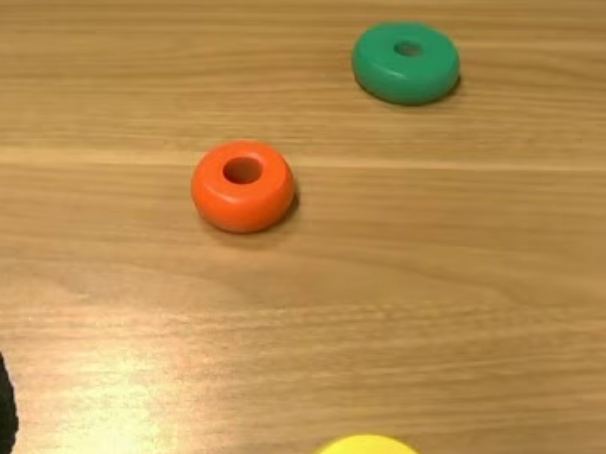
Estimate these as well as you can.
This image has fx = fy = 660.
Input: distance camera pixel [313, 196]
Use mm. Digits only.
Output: 296
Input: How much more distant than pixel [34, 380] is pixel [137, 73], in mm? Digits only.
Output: 122
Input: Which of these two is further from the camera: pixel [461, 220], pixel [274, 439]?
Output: pixel [461, 220]
